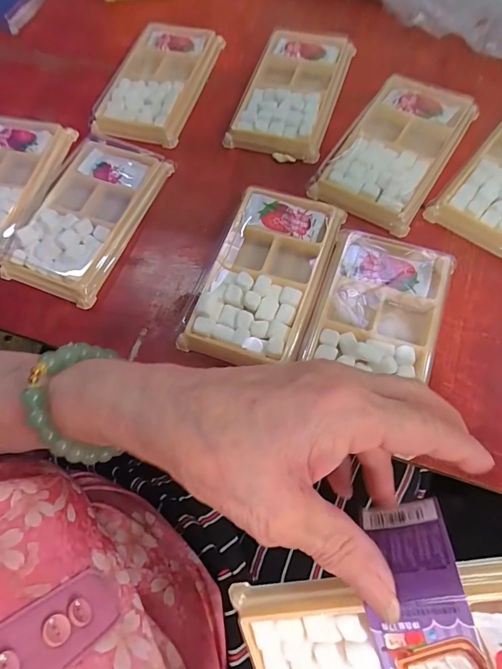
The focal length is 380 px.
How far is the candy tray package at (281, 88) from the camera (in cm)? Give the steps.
Edge pixels: (318, 34), (275, 160)
True size ≈ 11.7 cm
Apparent size = √((318 - 275)² + (160 - 34)²) = 133 px
Depth = focal length · true size / apparent size = 380 · 11.7 / 133 = 33.4 cm
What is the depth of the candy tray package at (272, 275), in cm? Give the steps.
Edge pixels: (291, 195), (230, 363)
True size ≈ 12.5 cm
Apparent size = √((291 - 230)² + (363 - 195)²) = 179 px
Depth = focal length · true size / apparent size = 380 · 12.5 / 179 = 26.5 cm
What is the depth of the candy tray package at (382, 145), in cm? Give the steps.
Edge pixels: (431, 86), (354, 215)
True size ≈ 11.7 cm
Apparent size = √((431 - 354)² + (215 - 86)²) = 150 px
Depth = focal length · true size / apparent size = 380 · 11.7 / 150 = 29.6 cm
